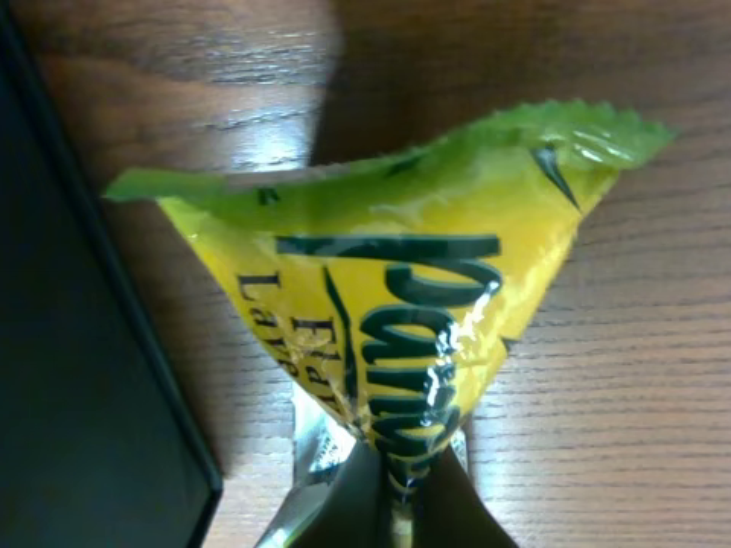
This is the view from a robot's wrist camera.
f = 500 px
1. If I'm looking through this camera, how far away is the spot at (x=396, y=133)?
~82 millimeters
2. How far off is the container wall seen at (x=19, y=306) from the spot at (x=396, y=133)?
~67 millimeters
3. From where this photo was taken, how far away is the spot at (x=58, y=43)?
~82 millimeters
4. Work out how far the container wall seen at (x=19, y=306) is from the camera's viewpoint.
~82 millimeters
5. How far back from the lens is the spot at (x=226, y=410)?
~127 millimeters
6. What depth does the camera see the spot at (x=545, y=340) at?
~100 millimeters
